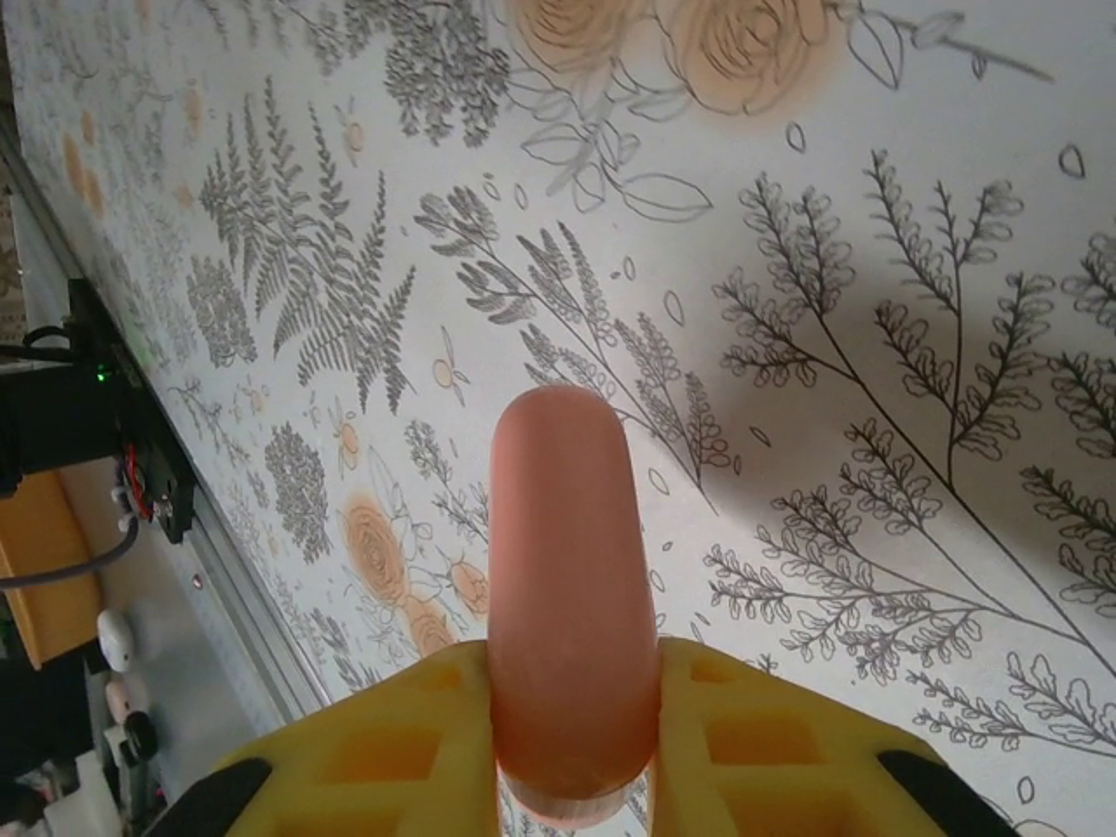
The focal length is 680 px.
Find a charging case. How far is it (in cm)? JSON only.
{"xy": [560, 574], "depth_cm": 8.2}
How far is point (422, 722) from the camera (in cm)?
7.0
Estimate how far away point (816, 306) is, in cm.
11.2
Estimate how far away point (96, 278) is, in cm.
44.6
